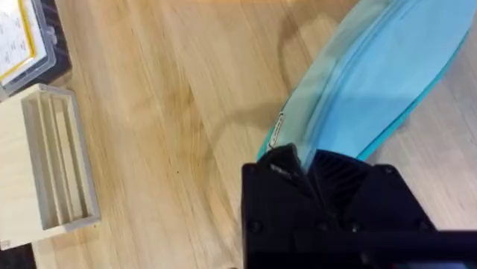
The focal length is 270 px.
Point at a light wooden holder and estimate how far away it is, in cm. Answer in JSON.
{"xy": [56, 160], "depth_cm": 34.0}
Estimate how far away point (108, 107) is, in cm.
36.8
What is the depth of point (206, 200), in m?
0.308
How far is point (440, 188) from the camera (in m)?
0.238
